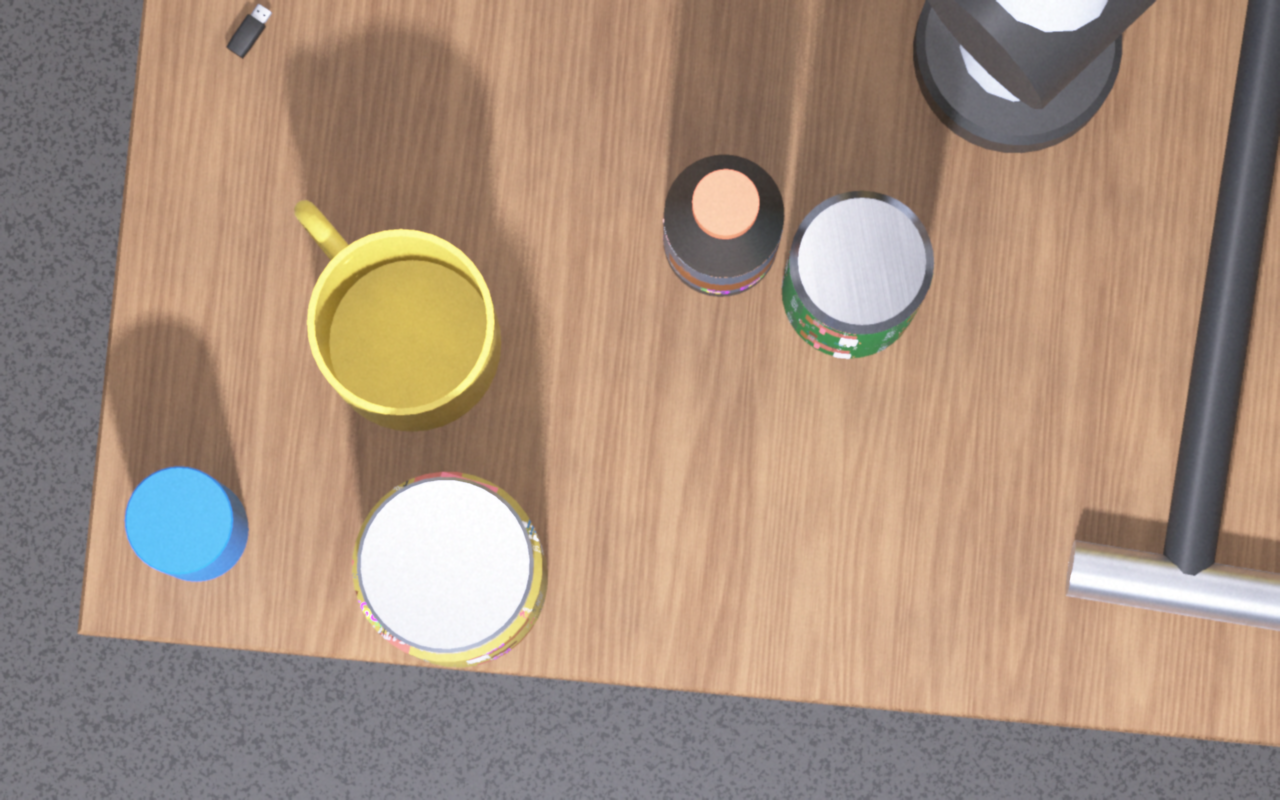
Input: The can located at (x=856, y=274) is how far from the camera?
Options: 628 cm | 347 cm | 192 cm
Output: 192 cm
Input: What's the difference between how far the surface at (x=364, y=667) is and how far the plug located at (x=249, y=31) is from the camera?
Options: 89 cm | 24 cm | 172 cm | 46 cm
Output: 89 cm
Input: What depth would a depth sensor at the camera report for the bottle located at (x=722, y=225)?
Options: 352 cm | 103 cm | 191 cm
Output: 191 cm
